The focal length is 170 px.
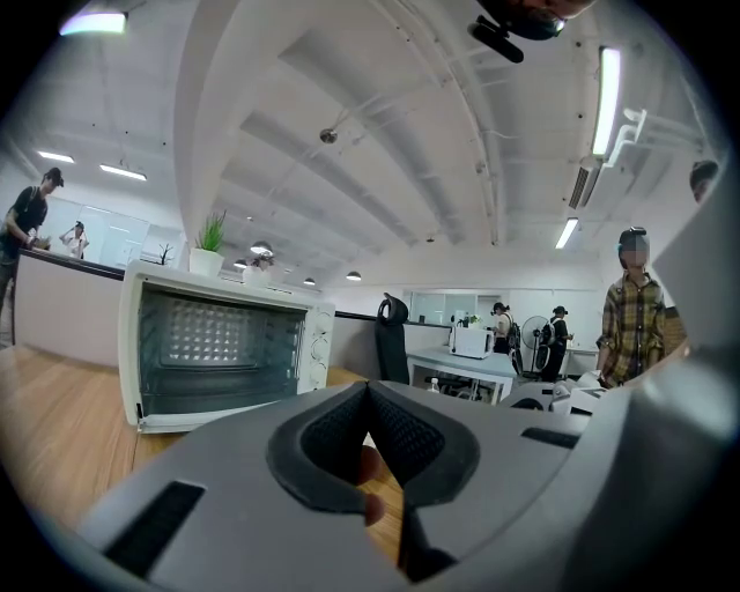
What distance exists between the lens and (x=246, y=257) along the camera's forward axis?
5200 millimetres

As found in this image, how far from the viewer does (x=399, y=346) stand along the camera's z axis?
100.5cm

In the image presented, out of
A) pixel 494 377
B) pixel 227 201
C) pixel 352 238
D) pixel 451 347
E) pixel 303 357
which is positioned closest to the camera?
pixel 303 357

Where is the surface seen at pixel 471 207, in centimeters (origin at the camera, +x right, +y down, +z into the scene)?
(232.1, -196.1, 323.3)

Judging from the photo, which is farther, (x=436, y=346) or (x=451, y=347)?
(x=436, y=346)

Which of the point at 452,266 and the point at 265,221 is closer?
the point at 265,221

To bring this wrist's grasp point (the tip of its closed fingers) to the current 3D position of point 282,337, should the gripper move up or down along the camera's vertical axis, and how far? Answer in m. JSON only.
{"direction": "down", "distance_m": 0.052}

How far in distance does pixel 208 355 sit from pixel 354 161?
3522mm

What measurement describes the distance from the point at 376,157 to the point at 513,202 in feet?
9.07

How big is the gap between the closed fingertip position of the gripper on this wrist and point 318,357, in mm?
322

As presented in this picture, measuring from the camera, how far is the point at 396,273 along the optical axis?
5880 millimetres

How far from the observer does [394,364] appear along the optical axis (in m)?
0.87

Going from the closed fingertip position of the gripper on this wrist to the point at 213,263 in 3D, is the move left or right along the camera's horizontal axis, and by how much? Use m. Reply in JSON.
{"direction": "left", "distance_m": 0.275}

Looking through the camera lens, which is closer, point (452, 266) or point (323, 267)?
point (452, 266)

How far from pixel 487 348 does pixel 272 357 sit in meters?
1.60

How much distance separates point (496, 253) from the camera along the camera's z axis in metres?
4.08

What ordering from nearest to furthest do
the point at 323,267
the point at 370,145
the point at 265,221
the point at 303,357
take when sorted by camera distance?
the point at 303,357 → the point at 370,145 → the point at 265,221 → the point at 323,267

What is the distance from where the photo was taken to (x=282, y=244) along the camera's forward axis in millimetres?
5470

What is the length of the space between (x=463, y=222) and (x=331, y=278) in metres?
4.95

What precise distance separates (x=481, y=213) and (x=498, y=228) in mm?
599

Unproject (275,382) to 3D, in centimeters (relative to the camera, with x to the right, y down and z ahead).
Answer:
(-23.4, 22.4, 40.5)

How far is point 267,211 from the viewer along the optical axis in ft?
12.78

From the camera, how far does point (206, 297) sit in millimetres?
233

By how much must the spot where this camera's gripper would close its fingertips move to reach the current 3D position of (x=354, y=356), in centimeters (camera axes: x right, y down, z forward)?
(-6.3, 25.8, 77.3)

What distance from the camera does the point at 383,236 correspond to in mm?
5270

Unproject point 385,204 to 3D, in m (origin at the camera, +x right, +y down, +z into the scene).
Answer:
(0.495, -2.227, 3.872)

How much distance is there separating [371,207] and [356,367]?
4002 millimetres
